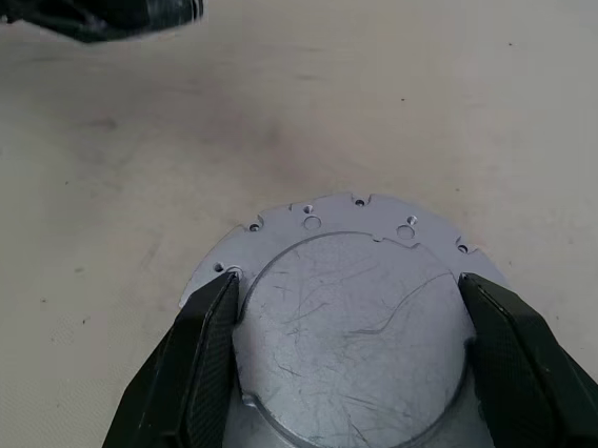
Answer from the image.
[INFO] nearer of the spot at (180, 400) and the spot at (359, 262): spot at (180, 400)
[INFO] the spot at (377, 184) camera range (mm): 152
[INFO] Euclidean the spot at (330, 275)–the spot at (233, 148) (mm): 83
[INFO] the spot at (233, 148) vs the spot at (178, 383) depth delta (mm): 96
[INFO] real distance the spot at (377, 184) to the spot at (359, 262) (mm): 57
[INFO] the spot at (330, 275) observed depth (mm): 101
